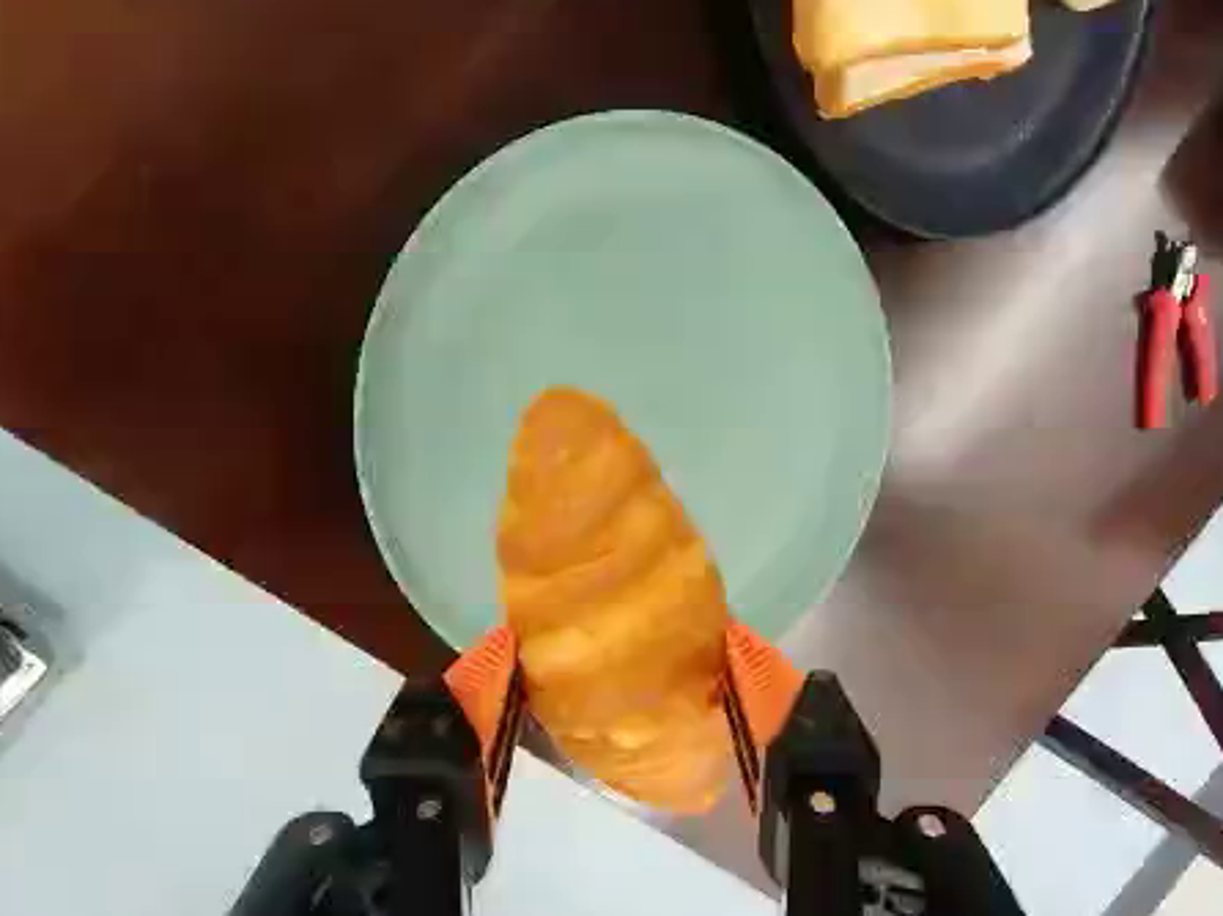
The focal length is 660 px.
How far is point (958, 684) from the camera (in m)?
0.440
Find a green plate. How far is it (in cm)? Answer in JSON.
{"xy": [645, 261], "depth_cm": 27.8}
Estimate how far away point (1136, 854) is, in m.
2.174
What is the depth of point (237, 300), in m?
0.234
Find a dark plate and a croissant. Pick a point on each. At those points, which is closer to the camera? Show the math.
Dark plate: at (958, 160), depth ≈ 32.5 cm
Croissant: at (615, 610), depth ≈ 16.5 cm
Compare the depths: 16.5 < 32.5
Answer: croissant
